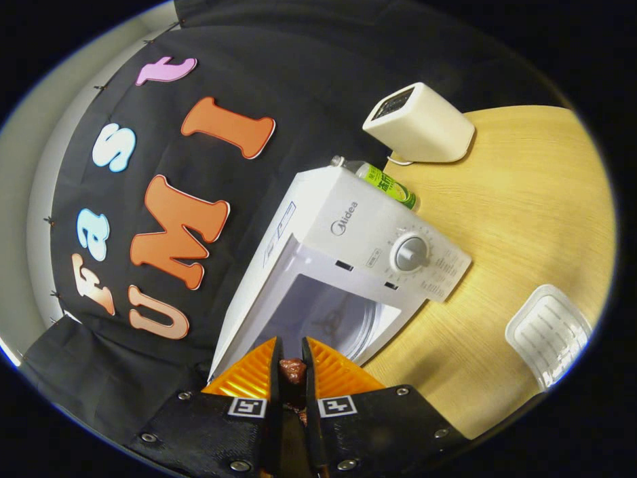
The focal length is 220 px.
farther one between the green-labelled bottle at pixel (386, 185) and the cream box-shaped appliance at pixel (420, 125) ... The green-labelled bottle.
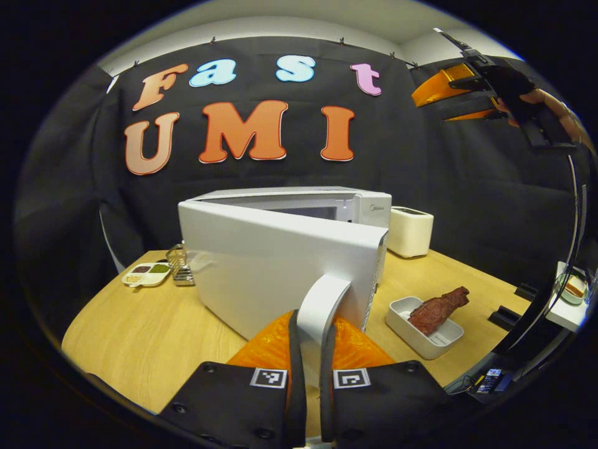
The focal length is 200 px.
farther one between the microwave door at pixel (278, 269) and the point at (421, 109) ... The point at (421, 109).
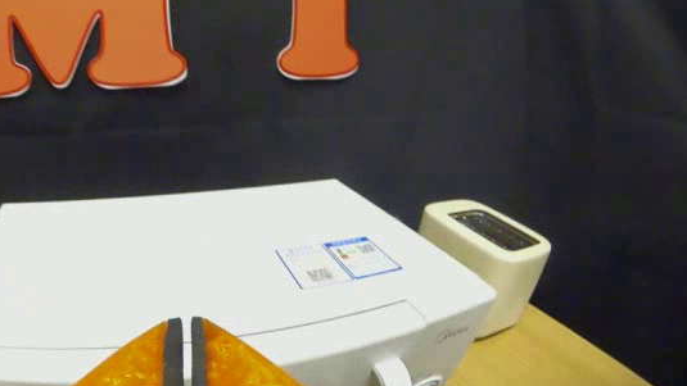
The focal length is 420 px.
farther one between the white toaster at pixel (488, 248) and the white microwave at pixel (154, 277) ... The white toaster.
